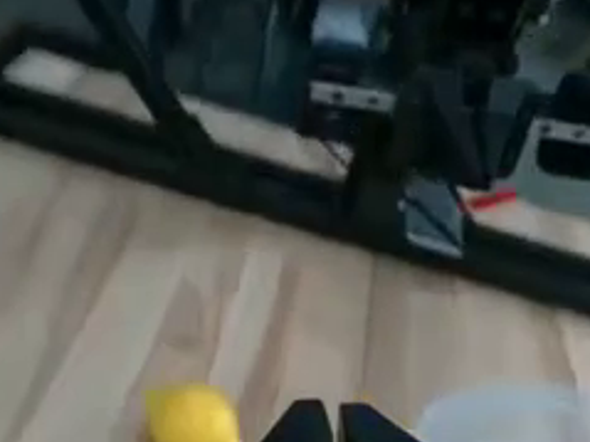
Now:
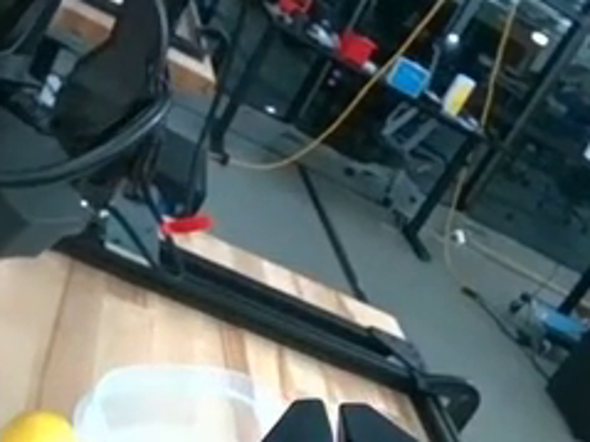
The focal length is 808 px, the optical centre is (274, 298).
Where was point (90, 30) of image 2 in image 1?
out of view
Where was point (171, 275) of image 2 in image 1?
[477, 257]
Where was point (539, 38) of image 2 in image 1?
out of view
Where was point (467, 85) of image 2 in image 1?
out of view
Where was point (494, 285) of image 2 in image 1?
out of view
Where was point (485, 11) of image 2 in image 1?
out of view
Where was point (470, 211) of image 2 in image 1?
out of view
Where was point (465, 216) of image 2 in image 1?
out of view
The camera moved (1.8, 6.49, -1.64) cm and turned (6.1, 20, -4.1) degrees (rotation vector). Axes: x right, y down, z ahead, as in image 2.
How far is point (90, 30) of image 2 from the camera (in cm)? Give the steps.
Match in image 1: out of view, so can't triangulate
Estimated depth: about 149.0 cm
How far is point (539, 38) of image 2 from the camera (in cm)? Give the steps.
Match in image 1: out of view, so can't triangulate
Estimated depth: about 458.5 cm
